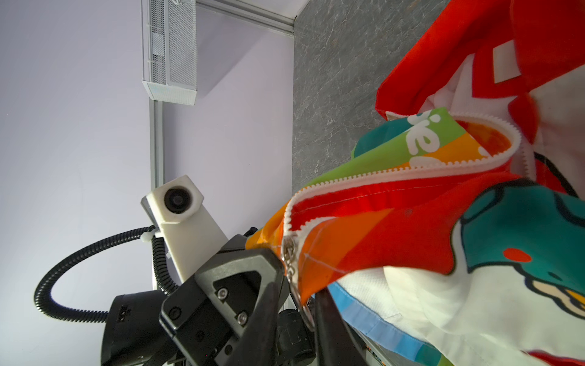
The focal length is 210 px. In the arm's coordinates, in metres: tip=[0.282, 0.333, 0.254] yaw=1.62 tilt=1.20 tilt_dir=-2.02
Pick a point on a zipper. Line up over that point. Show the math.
Zipper: pixel (291, 248)
Where the gripper would land: (523, 231)
Offset right in the picture ≈ -0.002 m
Offset up in the picture ≈ 0.018 m (as if seen from straight overhead; perspective puts the point's pixel below the landing spot)
Picture right, in the arm's axes = (cos(yaw), sin(yaw)) = (cos(1.62), sin(1.62)) = (-0.049, 0.999)
Picture up, in the arm's axes = (-sin(yaw), cos(yaw)) = (-0.999, -0.049)
Move = offset right × picture right + offset up × picture up = -0.002 × (-0.049, 0.999) + 0.018 × (-0.999, -0.049) = (-0.018, -0.003) m
Goal = tip + move = (0.282, 0.333) + (-0.018, -0.003) = (0.264, 0.330) m
Distance to move = √((-0.018)² + (-0.003)²) = 0.018 m
Already lined up (within 0.02 m)? 0.018 < 0.02, so yes
